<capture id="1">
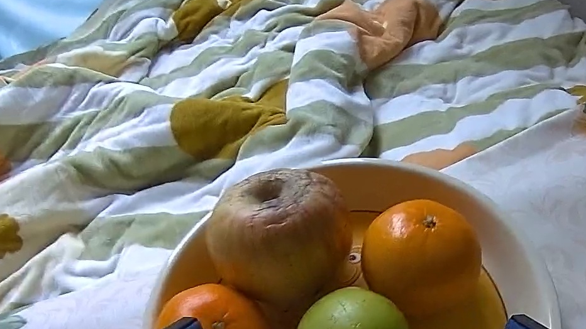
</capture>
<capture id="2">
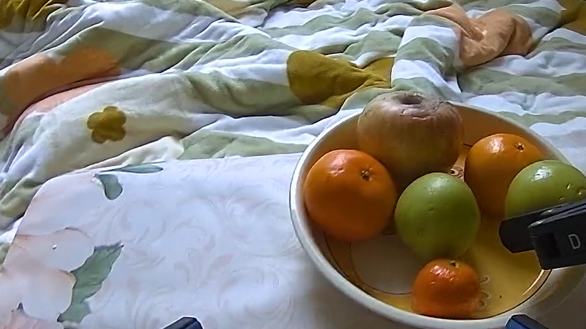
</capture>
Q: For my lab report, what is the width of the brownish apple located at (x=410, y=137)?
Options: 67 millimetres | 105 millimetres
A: 67 millimetres
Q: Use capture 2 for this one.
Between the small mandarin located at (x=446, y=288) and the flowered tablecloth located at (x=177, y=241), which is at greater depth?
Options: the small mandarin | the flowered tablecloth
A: the flowered tablecloth
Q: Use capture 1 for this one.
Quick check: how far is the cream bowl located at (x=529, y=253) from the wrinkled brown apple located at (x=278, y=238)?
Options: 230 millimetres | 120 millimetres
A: 120 millimetres
